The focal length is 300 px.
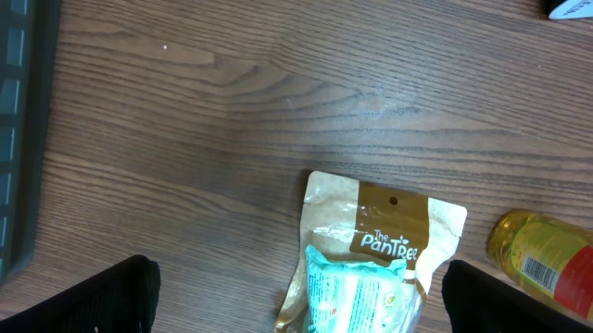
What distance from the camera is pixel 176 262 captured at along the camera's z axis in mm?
291

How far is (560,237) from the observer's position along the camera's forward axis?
22.8cm

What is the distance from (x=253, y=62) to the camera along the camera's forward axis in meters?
0.263

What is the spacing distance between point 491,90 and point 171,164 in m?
0.294

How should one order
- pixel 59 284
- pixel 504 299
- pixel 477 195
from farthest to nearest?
pixel 59 284
pixel 477 195
pixel 504 299

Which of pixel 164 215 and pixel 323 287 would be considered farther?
pixel 164 215

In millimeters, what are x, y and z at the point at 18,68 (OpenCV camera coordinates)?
(-206, -73, 221)

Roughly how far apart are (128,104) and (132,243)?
13.2 centimetres

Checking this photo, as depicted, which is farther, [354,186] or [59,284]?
[59,284]

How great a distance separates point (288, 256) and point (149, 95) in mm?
195

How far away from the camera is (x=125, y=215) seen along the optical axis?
285 mm

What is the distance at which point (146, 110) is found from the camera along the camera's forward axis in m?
0.270

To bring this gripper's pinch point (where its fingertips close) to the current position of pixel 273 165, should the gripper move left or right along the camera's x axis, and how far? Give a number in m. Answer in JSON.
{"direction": "left", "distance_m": 0.021}

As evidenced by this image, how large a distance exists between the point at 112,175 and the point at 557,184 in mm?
411

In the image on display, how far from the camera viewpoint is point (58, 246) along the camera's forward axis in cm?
29.1

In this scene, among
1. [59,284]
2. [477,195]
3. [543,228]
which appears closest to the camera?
[543,228]

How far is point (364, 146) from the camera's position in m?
0.271

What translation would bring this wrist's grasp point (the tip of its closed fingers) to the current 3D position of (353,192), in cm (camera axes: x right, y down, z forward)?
(4.7, -1.2, 15.5)

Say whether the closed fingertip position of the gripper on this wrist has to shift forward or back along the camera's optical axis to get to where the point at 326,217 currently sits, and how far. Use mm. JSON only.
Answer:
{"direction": "forward", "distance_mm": 149}

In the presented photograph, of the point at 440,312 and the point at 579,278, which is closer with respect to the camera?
the point at 579,278

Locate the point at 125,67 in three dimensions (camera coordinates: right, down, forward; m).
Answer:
(-0.153, -0.088, 0.265)

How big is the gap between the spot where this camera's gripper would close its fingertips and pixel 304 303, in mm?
197

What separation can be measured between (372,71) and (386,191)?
10.5 centimetres

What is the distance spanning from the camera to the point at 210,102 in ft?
0.879

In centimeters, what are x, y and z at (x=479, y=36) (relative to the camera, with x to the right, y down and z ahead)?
(15.6, -11.2, 25.6)

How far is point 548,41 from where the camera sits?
10.05 inches

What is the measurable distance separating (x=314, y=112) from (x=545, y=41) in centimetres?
20.6
